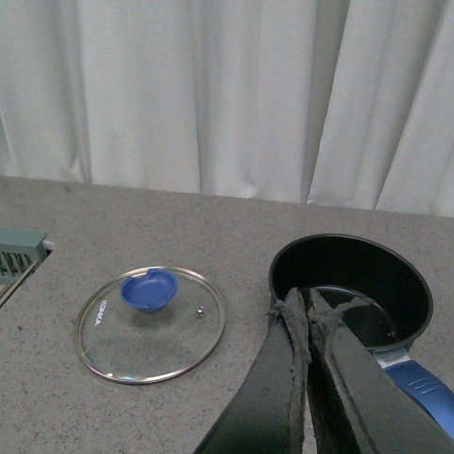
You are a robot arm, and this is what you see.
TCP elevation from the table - 277mm.
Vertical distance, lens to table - 349mm.
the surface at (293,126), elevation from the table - 149mm.
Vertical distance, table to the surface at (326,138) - 138mm.
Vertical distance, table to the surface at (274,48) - 261mm.
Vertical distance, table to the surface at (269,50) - 257mm.
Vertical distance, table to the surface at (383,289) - 40mm.
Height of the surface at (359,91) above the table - 214mm.
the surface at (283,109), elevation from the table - 174mm.
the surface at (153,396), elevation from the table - 0mm.
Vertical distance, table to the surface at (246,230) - 0mm.
